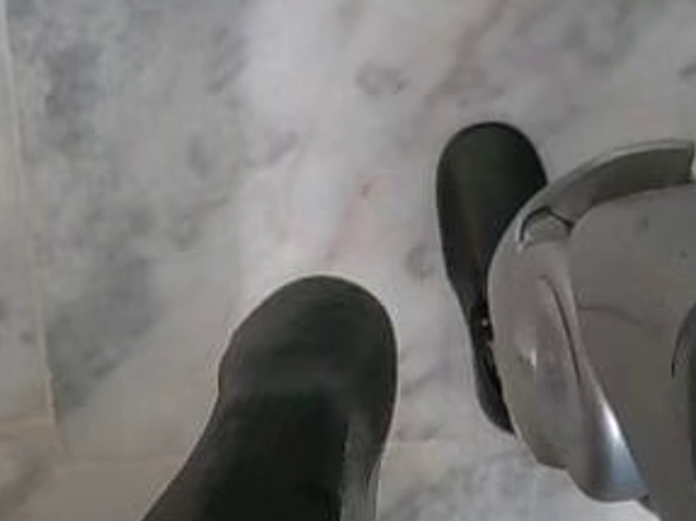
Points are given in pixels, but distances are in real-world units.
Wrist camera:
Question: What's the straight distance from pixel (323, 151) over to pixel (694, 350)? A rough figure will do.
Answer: Around 21 in

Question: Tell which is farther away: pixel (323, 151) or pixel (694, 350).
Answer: Pixel (323, 151)

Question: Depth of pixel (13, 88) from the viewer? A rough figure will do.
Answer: Around 25 in

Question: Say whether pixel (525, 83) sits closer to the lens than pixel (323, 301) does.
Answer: No

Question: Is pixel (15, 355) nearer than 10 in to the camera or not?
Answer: No

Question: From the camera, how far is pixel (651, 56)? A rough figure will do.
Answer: Around 23 in

